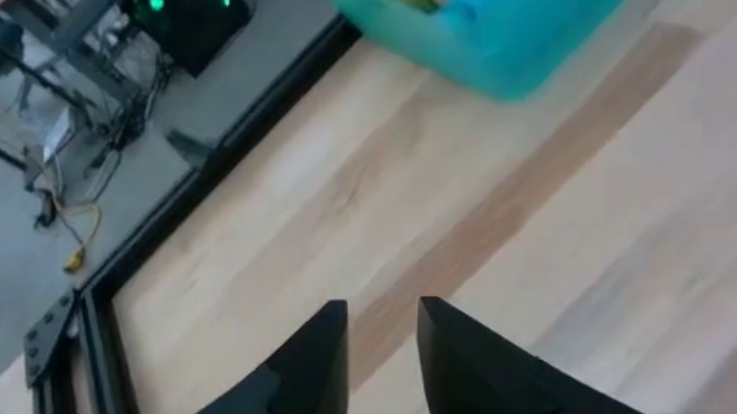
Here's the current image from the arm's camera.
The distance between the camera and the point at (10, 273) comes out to 7.2 ft.
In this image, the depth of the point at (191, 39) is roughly 8.3 ft.
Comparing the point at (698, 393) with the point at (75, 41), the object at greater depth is the point at (75, 41).
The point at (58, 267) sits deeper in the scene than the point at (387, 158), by 5.5 ft.
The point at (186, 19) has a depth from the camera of 8.2 ft.
